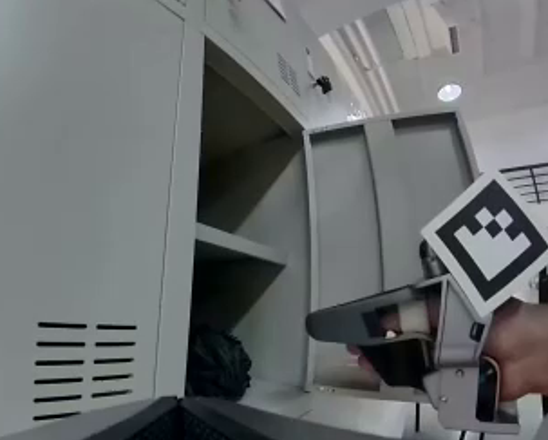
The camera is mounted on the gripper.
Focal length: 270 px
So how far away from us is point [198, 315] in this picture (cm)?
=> 53.4 cm.
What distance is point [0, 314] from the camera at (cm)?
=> 8.5 cm.
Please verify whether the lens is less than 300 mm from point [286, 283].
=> No.
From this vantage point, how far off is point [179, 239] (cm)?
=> 20.4 cm.
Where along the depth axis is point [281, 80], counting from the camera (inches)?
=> 18.2 in.
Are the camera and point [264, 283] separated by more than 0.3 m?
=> Yes.
